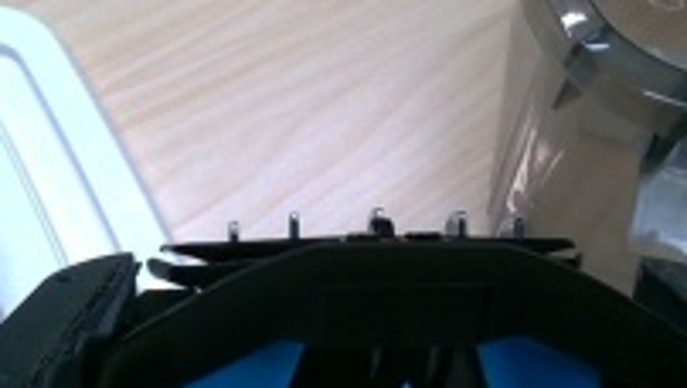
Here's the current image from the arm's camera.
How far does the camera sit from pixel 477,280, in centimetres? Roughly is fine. 8 cm
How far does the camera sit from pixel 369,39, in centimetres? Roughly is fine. 32 cm
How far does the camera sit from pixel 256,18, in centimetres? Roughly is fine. 32 cm
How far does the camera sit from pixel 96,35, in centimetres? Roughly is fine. 31 cm
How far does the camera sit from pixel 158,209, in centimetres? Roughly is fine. 27 cm
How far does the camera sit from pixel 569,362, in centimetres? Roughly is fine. 8 cm
